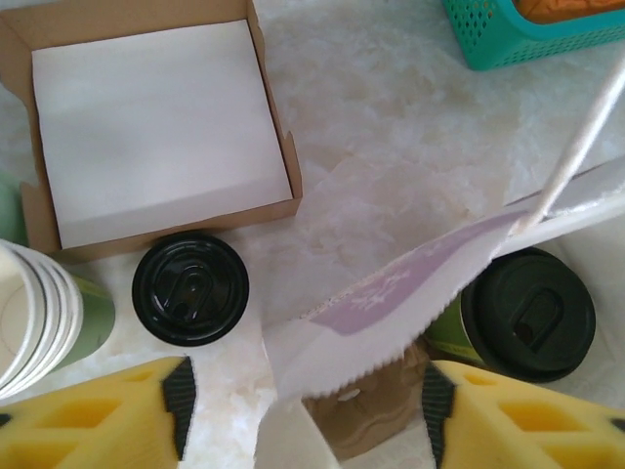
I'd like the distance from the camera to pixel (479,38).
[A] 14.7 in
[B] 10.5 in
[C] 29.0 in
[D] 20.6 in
[A]

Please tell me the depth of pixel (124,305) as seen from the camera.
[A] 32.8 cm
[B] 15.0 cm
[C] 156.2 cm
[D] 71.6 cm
[A]

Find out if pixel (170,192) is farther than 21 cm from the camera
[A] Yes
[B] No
[A]

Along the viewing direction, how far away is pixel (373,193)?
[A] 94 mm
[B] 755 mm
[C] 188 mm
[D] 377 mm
[D]

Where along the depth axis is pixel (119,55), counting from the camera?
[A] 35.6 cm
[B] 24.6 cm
[A]

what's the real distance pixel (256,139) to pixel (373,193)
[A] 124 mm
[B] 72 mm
[A]

